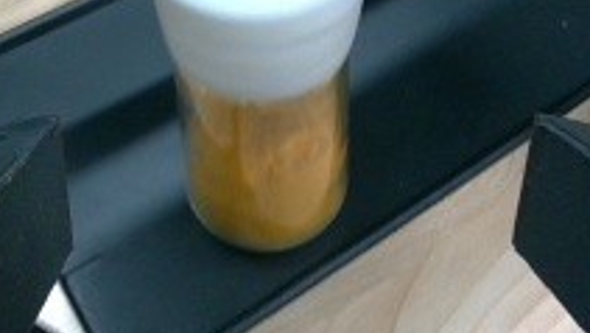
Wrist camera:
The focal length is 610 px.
Locate a white lid and estimate the distance from the camera (inches). column 261, row 48, 6.9 inches
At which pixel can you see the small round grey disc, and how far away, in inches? Can't see any small round grey disc
